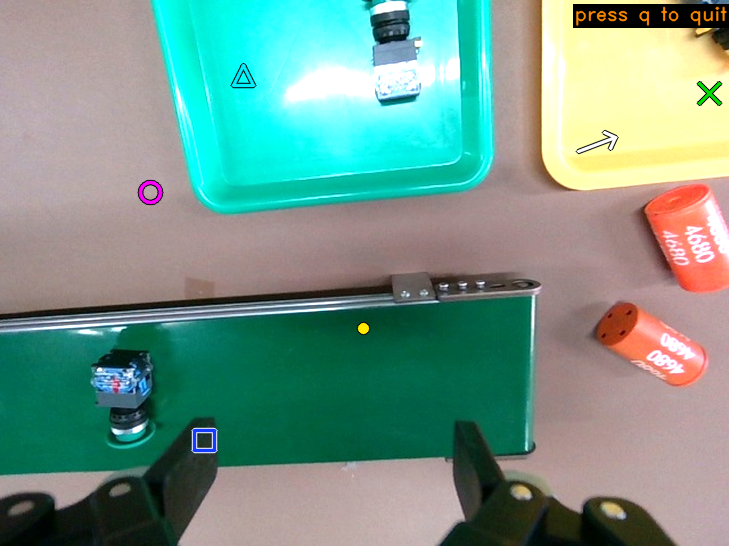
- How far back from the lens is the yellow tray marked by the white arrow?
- approximately 14.3 inches
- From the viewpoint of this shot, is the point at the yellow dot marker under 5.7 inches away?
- no
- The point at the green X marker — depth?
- approximately 13.7 inches
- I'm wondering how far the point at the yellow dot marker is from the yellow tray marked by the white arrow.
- approximately 10.3 inches
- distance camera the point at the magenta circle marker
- approximately 15.8 inches
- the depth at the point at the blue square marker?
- approximately 5.6 inches
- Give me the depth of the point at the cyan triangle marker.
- approximately 14.4 inches
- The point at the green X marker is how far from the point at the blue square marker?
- approximately 17.1 inches
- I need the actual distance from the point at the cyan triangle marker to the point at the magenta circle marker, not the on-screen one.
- approximately 5.4 inches
